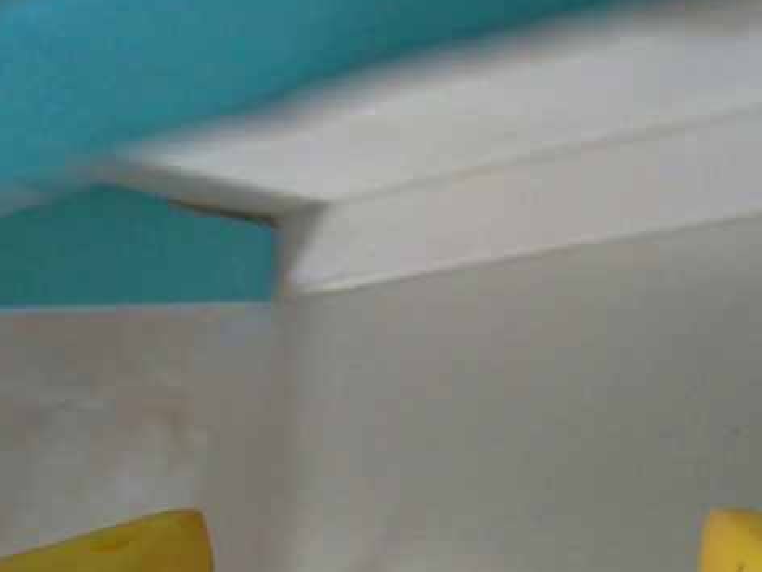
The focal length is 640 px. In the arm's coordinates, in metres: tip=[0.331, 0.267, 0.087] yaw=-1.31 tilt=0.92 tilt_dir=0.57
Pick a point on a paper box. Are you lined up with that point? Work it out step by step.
Paper box: pixel (581, 443)
Going straight down, the gripper lands at: (563, 555)
Offset right in the image ≈ 0.007 m
Offset up in the image ≈ 0.027 m
Image right, in the arm's axes = (cos(yaw), sin(yaw)) = (cos(-1.31), sin(-1.31)) = (0.258, -0.966)
Image up, in the arm's axes = (-sin(yaw), cos(yaw)) = (0.966, 0.258)
Move = offset right × image right + offset up × image up = 0.007 × (0.258, -0.966) + 0.027 × (0.966, 0.258) = (0.028, 0.000) m
New position = tip + move = (0.331, 0.267) + (0.028, 0.000) = (0.359, 0.267) m
Length of the move = √(0.028² + 0.000²) = 0.028 m
Lined up (within 0.02 m)? 0.028 ≥ 0.02, so no
